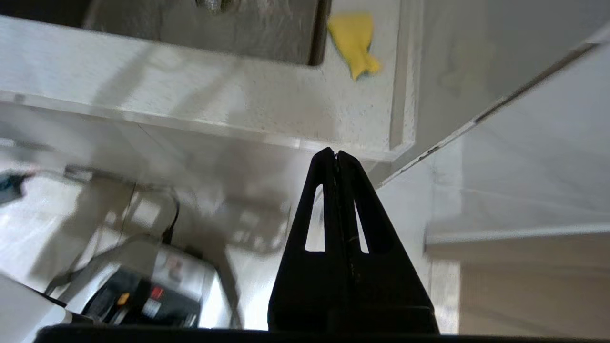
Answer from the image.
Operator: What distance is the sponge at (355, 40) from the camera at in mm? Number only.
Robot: 422
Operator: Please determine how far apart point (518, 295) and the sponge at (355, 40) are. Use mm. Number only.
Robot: 882
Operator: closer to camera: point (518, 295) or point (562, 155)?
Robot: point (562, 155)
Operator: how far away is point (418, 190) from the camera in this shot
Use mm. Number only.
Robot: 512
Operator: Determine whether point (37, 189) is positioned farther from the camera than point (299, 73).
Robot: yes
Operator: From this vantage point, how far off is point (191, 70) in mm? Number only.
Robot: 409
